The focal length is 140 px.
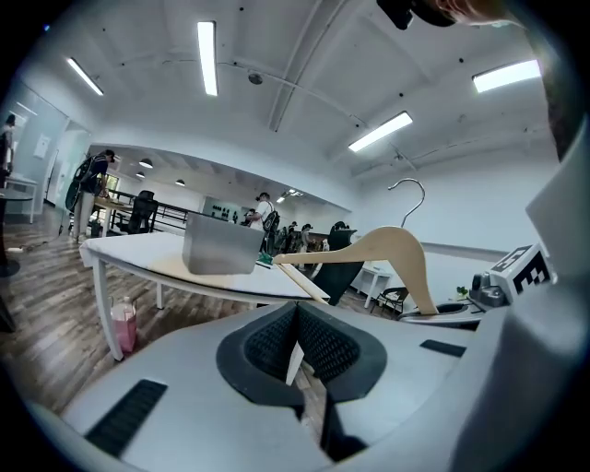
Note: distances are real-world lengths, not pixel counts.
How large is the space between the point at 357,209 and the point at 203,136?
5.04m

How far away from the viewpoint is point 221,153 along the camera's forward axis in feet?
9.99

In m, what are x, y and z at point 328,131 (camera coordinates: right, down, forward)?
(0.876, -2.715, 3.067)

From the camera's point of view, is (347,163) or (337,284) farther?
(347,163)

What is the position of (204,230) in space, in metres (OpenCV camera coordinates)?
(-0.399, -0.028, 0.555)

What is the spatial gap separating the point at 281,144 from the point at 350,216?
317.3cm

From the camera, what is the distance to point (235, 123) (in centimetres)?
299.3

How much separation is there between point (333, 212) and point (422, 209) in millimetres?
3270

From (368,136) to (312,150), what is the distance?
199.8 cm

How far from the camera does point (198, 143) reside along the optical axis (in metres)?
2.80

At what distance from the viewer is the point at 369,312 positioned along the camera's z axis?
2565 millimetres

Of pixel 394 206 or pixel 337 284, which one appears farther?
pixel 394 206

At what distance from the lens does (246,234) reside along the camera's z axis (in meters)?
0.72

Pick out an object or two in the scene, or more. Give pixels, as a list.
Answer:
- metal hook (423, 193)

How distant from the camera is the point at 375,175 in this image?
12.476 feet

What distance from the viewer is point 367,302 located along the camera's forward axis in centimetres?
278.5

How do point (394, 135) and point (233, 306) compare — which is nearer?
point (233, 306)

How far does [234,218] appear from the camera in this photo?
18.215 feet
